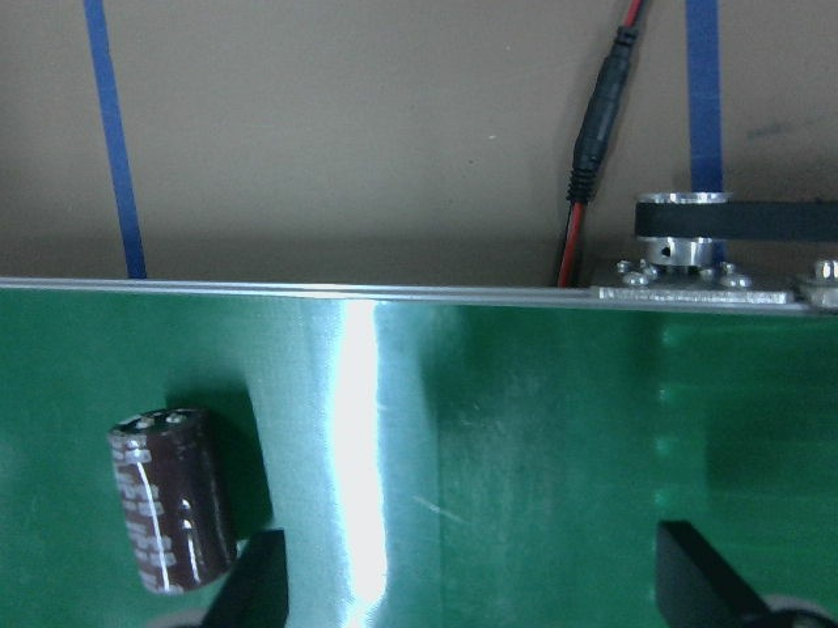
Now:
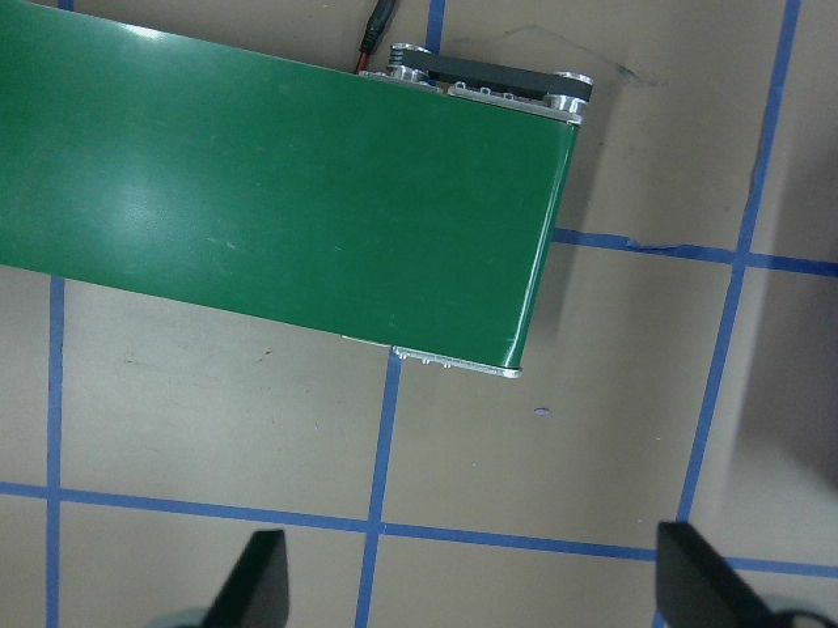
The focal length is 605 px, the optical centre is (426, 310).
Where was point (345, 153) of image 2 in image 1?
[587, 449]
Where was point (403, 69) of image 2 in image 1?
[671, 245]
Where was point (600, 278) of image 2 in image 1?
out of view
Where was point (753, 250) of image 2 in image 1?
out of view
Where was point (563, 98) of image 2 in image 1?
out of view
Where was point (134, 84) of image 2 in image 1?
[208, 378]
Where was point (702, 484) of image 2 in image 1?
out of view
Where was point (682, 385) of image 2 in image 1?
out of view
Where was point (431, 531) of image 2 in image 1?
out of view
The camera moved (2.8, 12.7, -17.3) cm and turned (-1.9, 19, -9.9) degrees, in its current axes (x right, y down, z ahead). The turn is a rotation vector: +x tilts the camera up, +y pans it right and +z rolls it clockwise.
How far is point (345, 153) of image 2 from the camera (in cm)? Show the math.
Match in image 1: (587, 449)
Lens distortion: small
Without the rotation = (587, 449) rotated by (1.9, -19, 9.9) degrees = (360, 432)
Shift in y = 432 - 153 = 279 px
Pixels from centre = 432 - 310 = 122 px
Depth = (focal length * move down - pixels from centre * move ahead) / shift = (605 * 12.7 - 122 * (-17.3)) / 279 = (7683.5 - (-2110.6)) / 279 = 9794.1 / 279 = 35.1 cm
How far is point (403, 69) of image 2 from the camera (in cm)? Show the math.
Match in image 1: (671, 245)
Lens distortion: small
Without the rotation = (671, 245) rotated by (1.9, -19, 9.9) degrees = (468, 254)
Shift in y = 254 - 69 = 185 px
Pixels from centre = 254 - 310 = -56 px
Depth = (focal length * move down - pixels from centre * move ahead) / shift = (605 * 12.7 - (-56) * (-17.3)) / 185 = (7683.5 - 968.8) / 185 = 6714.7 / 185 = 36.3 cm
